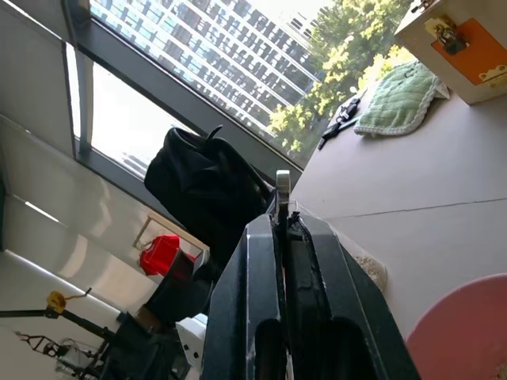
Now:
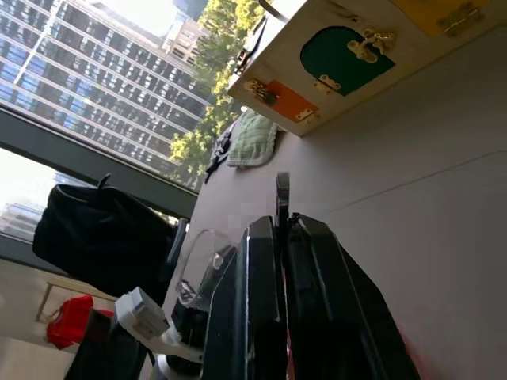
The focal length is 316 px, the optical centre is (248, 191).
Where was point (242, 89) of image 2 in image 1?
[420, 30]
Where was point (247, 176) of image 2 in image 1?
[379, 146]
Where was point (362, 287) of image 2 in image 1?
on the gripper
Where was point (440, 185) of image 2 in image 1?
out of view
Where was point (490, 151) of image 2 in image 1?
out of view
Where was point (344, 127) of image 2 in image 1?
out of view
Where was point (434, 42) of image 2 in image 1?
out of view
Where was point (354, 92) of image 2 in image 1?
out of view
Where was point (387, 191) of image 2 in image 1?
out of view
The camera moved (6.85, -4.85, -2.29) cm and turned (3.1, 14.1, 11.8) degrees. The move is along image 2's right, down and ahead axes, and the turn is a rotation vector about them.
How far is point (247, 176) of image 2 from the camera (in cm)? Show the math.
Same point in image 1: (379, 146)
Lens distortion: small
With the camera's turn undone = (379, 146) rotated by (-3.1, -14.1, -11.8) degrees = (285, 149)
Shift in x = 285 - 247 = 38 px
Pixels from centre = 285 - 248 = 37 px
Depth = (focal length × move right - pixels from centre × move ahead) / shift = (316 × 6.85 - 37 × (-2.29)) / 38 = (2164.6 - (-84.73)) / 38 = 2249.33 / 38 = 59.2 cm
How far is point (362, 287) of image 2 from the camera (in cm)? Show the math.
Same point in image 1: it moves with the camera, so can't triangulate
Depth by eye ≈ 6.6 cm
